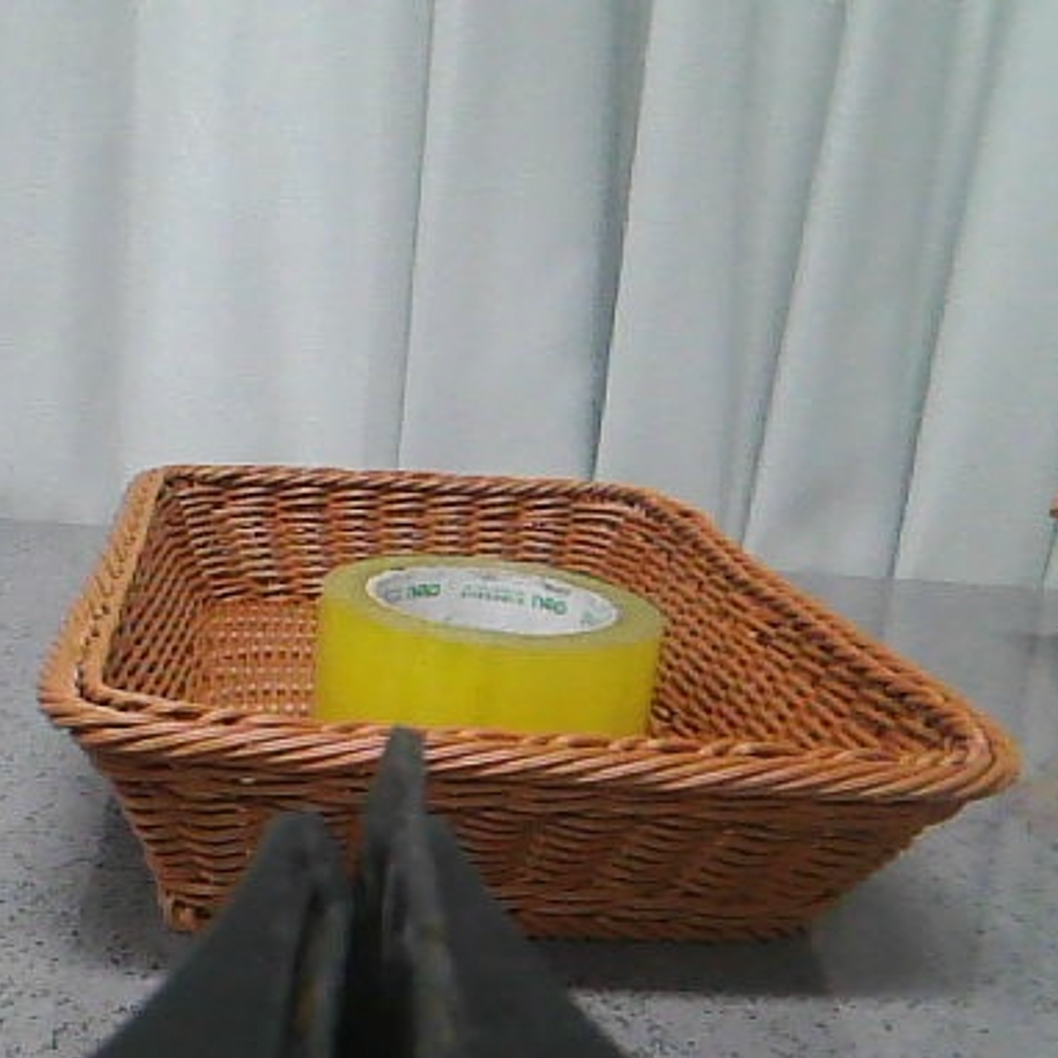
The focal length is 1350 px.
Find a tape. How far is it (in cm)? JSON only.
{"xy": [433, 638], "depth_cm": 39.0}
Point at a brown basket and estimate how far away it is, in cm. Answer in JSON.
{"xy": [846, 782], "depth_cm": 31.2}
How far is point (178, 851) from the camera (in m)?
0.327
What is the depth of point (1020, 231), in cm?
76.6
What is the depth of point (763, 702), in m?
0.442
